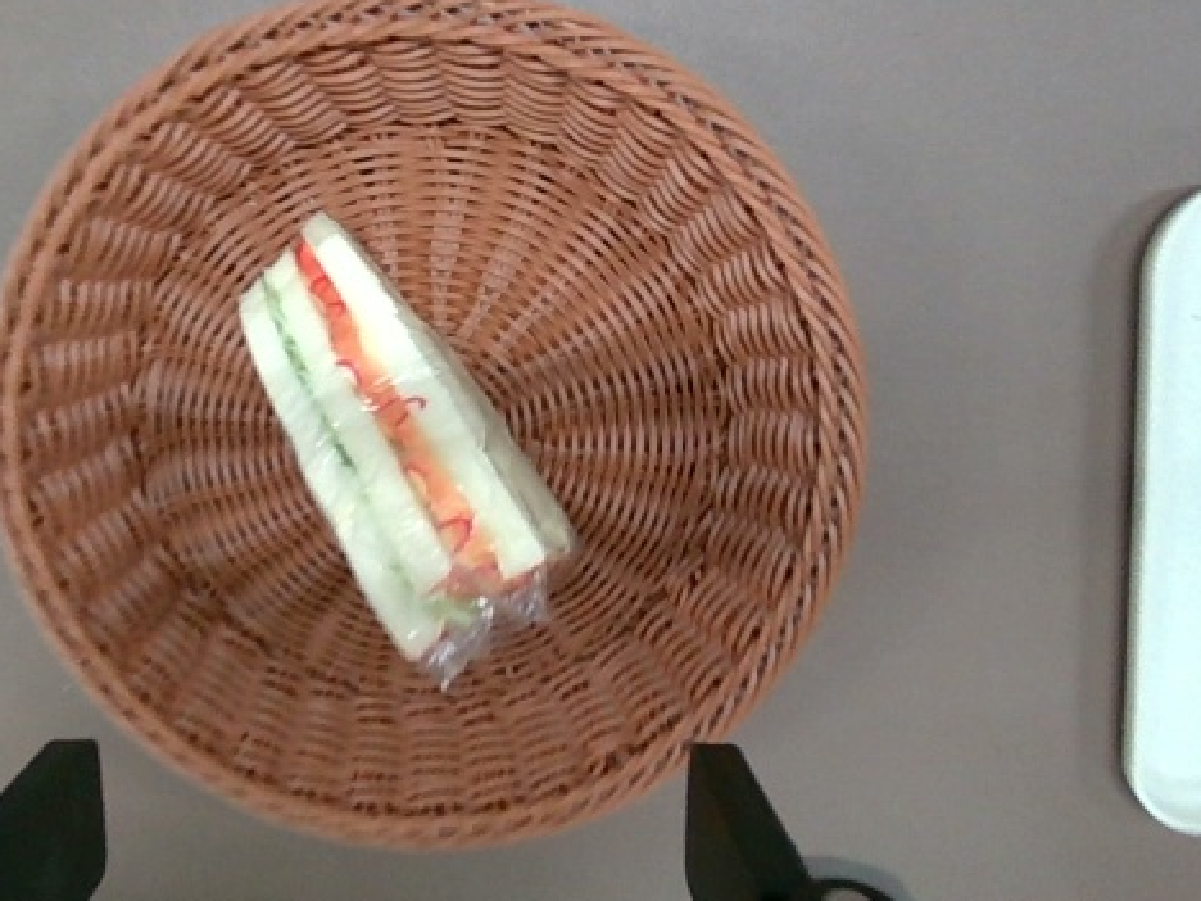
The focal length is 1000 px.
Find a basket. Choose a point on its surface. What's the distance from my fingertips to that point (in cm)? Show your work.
Where the fingertips would meet: at (402, 758), depth ≈ 16.3 cm
Basket: at (727, 581), depth ≈ 36.3 cm
Forward = object depth - fingertip depth = 36.3 - 16.3 = 20.0 cm
Right of the fingertips ≈ 10.4 cm
Down from the fingertips ≈ -0.1 cm
Total distance = √(forward² + right² + down²) = √(20.0² + 10.4² + (-0.1)²) = 22.5 cm
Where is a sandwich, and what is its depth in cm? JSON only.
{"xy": [393, 442], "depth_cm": 28.3}
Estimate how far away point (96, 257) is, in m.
0.329
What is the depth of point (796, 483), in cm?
33.9
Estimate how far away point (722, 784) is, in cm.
13.0
